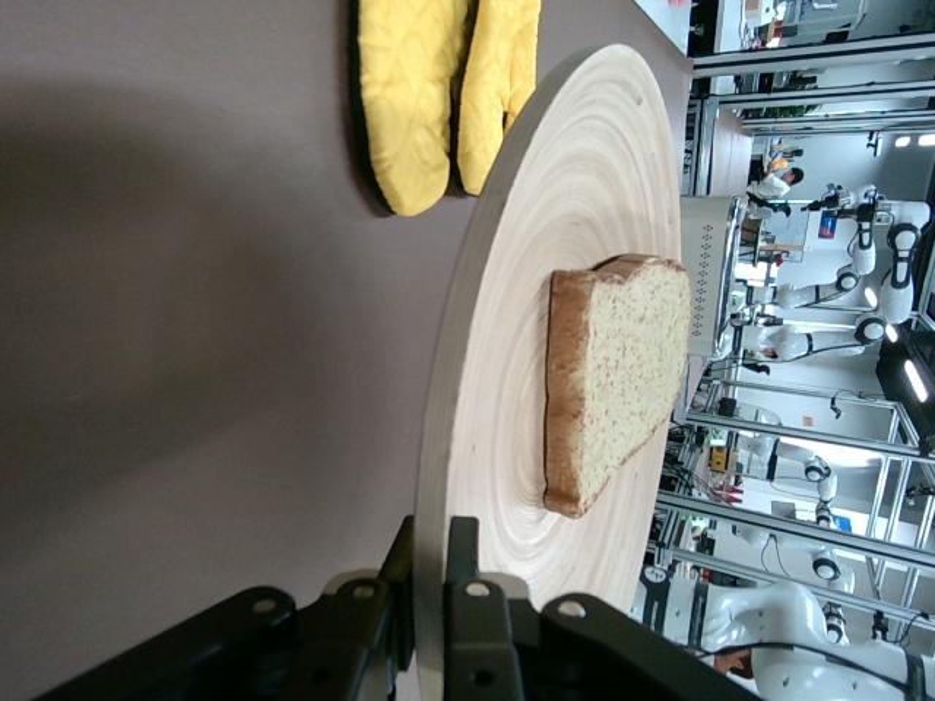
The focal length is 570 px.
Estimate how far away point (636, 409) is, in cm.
29.4
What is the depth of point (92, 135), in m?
0.212
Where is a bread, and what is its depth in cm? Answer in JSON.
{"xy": [618, 314], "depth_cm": 25.5}
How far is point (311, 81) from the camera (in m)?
0.306
